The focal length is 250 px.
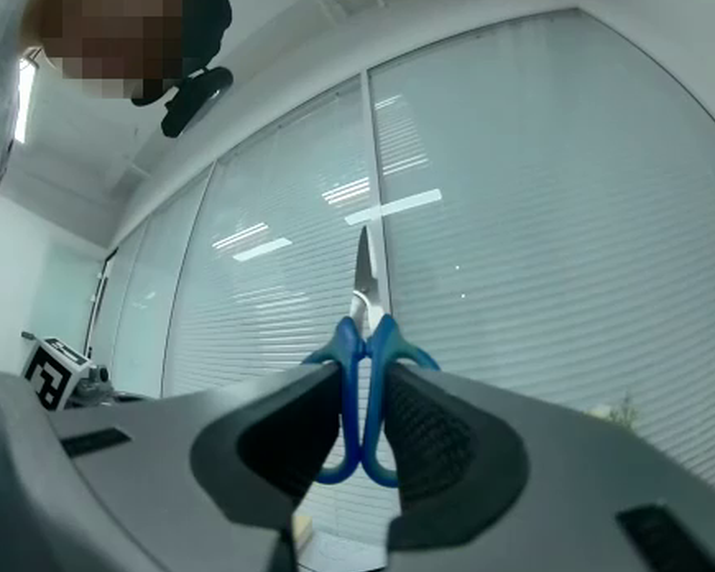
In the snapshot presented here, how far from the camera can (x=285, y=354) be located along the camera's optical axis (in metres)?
0.696

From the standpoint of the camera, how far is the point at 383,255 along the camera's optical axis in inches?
23.96

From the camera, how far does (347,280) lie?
0.661 meters

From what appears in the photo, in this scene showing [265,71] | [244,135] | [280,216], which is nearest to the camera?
[280,216]

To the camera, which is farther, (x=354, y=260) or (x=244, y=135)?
(x=244, y=135)

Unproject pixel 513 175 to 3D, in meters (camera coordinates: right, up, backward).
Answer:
(0.389, 0.262, -0.505)

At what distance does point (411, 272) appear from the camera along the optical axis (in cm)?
58.2

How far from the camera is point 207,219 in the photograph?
115.3cm

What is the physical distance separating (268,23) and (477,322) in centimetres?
241.7

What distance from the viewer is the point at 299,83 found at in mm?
1156

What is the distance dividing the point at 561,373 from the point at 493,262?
26.5 cm

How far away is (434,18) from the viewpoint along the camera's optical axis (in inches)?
30.91

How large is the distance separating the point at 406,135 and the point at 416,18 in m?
0.981

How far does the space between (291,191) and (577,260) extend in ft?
2.982

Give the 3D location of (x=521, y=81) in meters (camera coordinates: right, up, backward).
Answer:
(0.536, 0.635, -0.529)

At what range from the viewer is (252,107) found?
1362 millimetres

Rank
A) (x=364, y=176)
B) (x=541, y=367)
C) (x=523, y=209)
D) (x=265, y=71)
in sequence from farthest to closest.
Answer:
(x=265, y=71), (x=364, y=176), (x=523, y=209), (x=541, y=367)

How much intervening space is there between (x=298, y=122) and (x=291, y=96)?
0.309 metres

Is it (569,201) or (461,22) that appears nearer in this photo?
(569,201)

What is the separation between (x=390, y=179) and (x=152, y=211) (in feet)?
7.372

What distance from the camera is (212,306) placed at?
913 millimetres

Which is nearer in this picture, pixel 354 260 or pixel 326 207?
pixel 354 260

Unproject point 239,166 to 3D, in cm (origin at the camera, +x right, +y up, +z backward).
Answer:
(-65.8, 62.9, -117.5)
